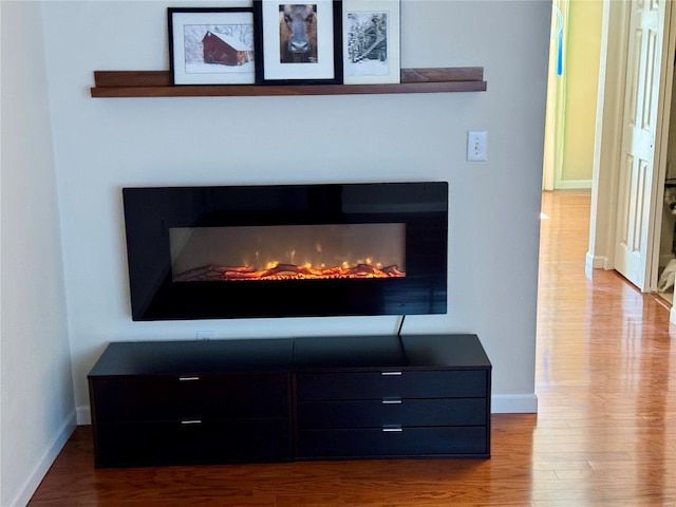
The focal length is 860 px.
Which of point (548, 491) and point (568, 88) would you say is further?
point (568, 88)

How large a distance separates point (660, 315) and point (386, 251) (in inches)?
86.7

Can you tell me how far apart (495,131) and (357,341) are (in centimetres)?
100

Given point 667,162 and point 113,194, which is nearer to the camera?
point 113,194

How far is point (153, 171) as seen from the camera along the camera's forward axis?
11.0 feet

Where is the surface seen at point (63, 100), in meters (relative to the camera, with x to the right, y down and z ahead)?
(-1.04, -0.58, 3.28)

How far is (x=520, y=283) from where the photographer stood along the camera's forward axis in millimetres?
3518

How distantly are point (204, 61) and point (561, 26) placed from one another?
5025 mm

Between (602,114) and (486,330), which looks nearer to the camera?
(486,330)

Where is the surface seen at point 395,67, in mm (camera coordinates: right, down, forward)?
(218, -705, 3250)

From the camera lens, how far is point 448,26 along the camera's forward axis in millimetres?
3275

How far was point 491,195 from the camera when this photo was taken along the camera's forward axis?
3428 mm

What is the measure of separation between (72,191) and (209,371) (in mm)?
895

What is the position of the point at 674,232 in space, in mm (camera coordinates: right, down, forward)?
(2126, -130, 5434)

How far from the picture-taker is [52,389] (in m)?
3.29

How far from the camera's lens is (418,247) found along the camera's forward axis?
3.39 m

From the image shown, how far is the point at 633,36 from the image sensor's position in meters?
5.29

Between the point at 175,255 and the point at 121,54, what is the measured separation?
2.58 ft

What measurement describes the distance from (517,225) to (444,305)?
44cm

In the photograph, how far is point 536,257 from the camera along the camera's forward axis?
11.5ft

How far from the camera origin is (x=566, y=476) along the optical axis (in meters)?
3.13

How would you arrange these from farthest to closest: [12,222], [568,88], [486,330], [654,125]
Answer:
1. [568,88]
2. [654,125]
3. [486,330]
4. [12,222]

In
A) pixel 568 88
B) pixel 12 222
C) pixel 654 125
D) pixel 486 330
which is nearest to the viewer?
pixel 12 222
